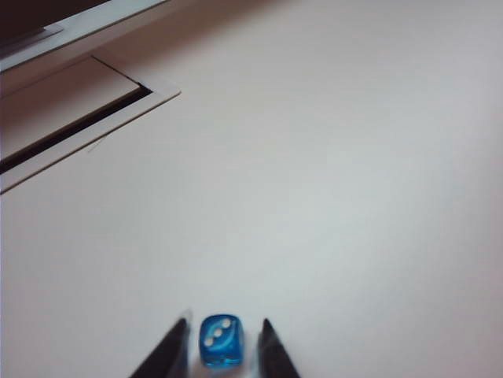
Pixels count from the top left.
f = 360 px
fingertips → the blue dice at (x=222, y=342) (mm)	5
